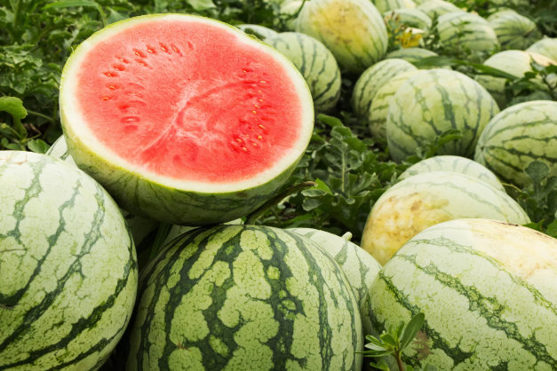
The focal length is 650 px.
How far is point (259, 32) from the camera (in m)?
3.725
